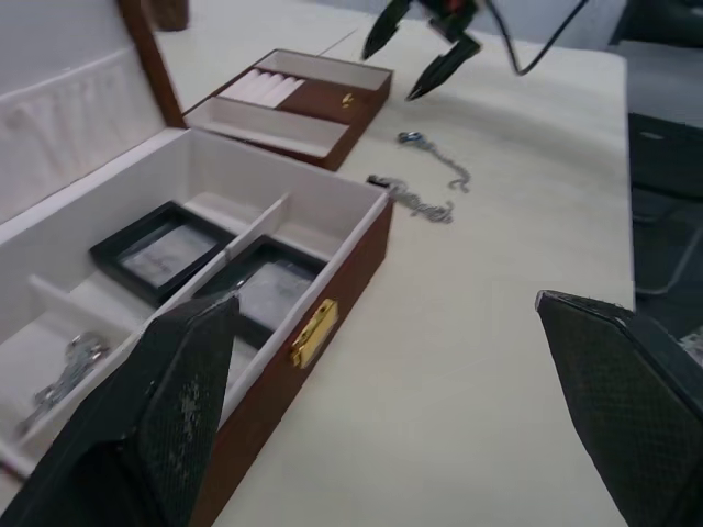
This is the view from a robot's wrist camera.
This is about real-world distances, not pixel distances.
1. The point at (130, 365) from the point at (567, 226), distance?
Approximately 364 millimeters.
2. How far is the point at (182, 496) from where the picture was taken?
Looks like 67 millimeters.
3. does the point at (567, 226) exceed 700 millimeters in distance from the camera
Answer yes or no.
No.
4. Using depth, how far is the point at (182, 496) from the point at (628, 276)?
Close to 343 millimeters.
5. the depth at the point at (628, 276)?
The point at (628, 276) sits about 320 millimeters away.
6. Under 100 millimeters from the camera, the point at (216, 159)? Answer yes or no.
No.
